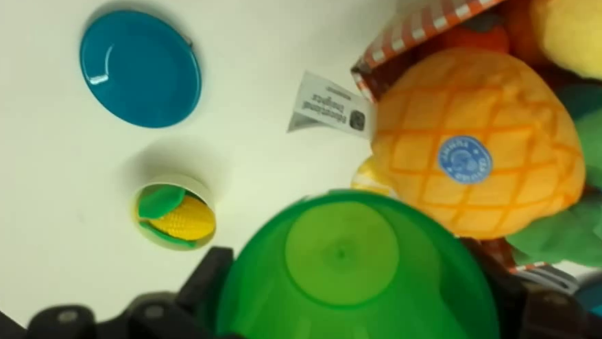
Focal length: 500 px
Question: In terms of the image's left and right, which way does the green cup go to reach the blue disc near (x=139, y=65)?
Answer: left

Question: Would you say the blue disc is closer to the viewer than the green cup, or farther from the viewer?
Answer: farther

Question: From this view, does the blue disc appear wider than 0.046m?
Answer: Yes.

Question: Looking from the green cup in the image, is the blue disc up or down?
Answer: up

